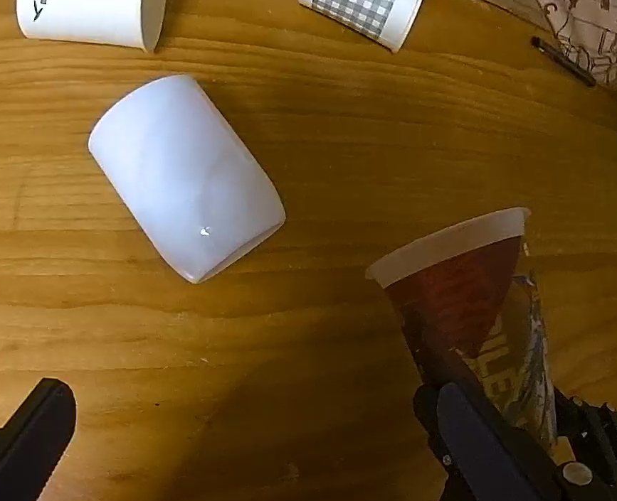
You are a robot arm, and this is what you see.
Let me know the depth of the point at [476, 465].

87 millimeters.

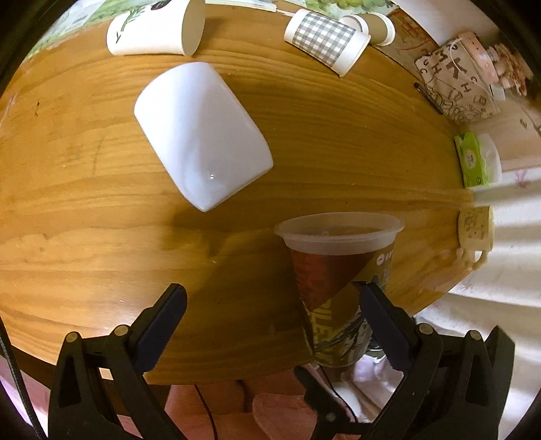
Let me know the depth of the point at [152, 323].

72 millimeters.

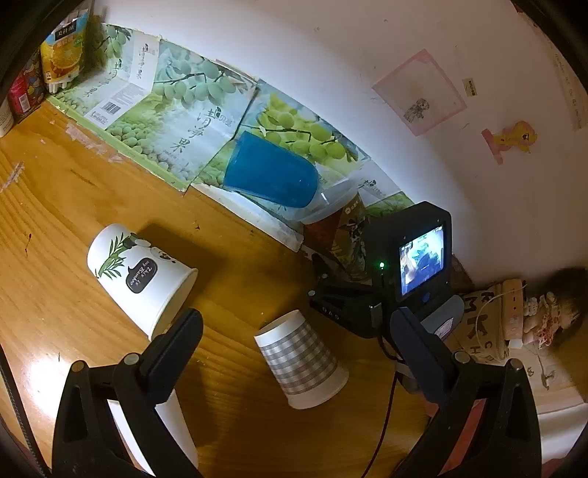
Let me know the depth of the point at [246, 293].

230 millimeters.

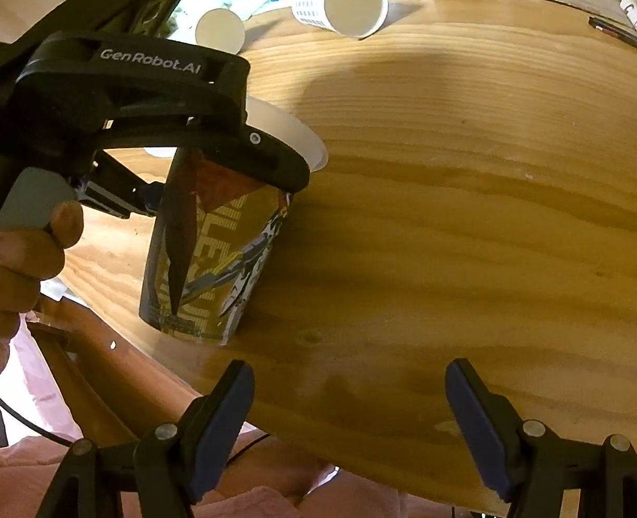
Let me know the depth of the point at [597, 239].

122 millimeters.

